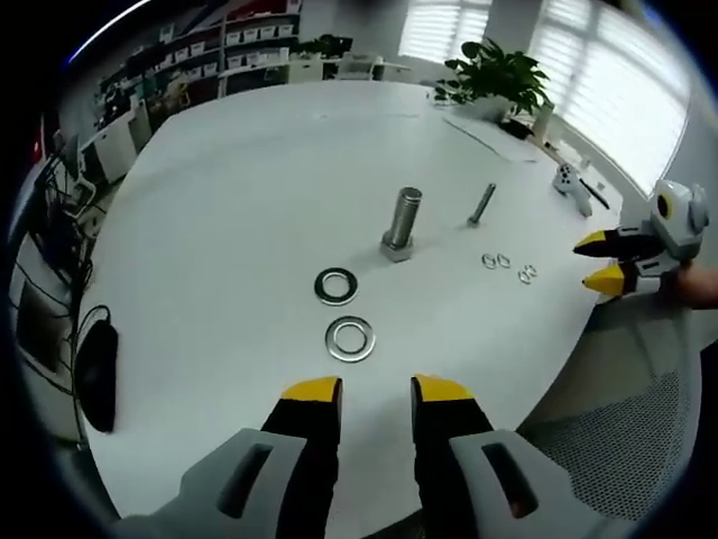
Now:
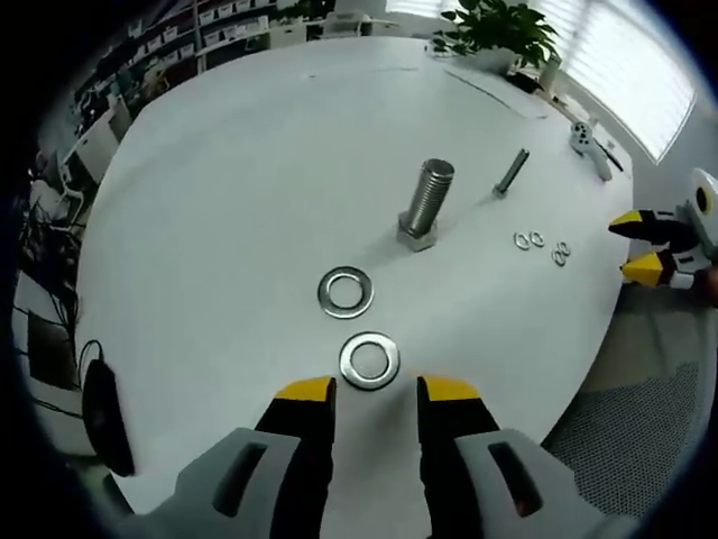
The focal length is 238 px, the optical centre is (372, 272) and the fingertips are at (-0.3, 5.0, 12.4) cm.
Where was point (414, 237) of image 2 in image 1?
[393, 250]
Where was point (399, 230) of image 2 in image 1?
[382, 244]
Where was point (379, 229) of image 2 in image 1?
[367, 244]
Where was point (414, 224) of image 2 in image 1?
[394, 239]
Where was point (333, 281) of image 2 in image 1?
[327, 277]
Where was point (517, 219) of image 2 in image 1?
[487, 244]
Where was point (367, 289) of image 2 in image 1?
[353, 285]
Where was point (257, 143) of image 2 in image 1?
[271, 168]
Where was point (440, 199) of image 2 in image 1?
[412, 218]
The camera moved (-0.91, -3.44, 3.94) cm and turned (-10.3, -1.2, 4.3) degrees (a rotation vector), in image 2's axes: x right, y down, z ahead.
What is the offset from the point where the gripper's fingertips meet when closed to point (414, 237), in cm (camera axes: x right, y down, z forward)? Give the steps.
In image 1: (393, 250)
Lens distortion: small
Corrected for the turn = (393, 250) rotated by (10.3, 1.2, -4.3) degrees = (395, 204)
Disparity in y = 204 - 237 = -33 px
Pixels from centre = 204 - 272 = -68 px
Depth = (focal length * move down - pixels from centre * move ahead) / disparity = (238 * (-3.44) - (-68) * 3.94) / (-33) = (-818.72 - (-267.92)) / (-33) = -550.8 / (-33) = 16.7 cm
Right of the camera = (x - centre x) * depth / focal length = (414 - 372) * 16.7 / 238 = 2.9 cm
Down from the camera = (y - centre y) * depth / focal length = (237 - 272) * 16.7 / 238 = -2.5 cm
From the fingertips = (right, down, depth) - fingertips = (2.9, -2.5, 16.7) - (-0.3, 5.0, 12.4) = (3.2, -7.5, 4.3) cm
Between the fingers? no
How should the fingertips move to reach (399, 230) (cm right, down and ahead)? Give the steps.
In image 1: (382, 244)
Lens distortion: small
Corrected for the turn = (382, 244) rotated by (10.3, 1.2, -4.3) degrees = (384, 198)
Disparity in y = 198 - 230 = -32 px
Pixels from centre = 198 - 272 = -74 px
Depth = (focal length * move down - pixels from centre * move ahead) / disparity = (238 * (-3.44) - (-74) * 3.94) / (-32) = (-818.72 - (-291.56)) / (-32) = -527.16 / (-32) = 16.5 cm
Right of the camera: about 2.0 cm
Down from the camera: about -3.0 cm
From the fingertips = (right, down, depth) - fingertips = (2.0, -3.0, 16.5) - (-0.3, 5.0, 12.4) = (2.3, -8.0, 4.1) cm
Between the fingers? no
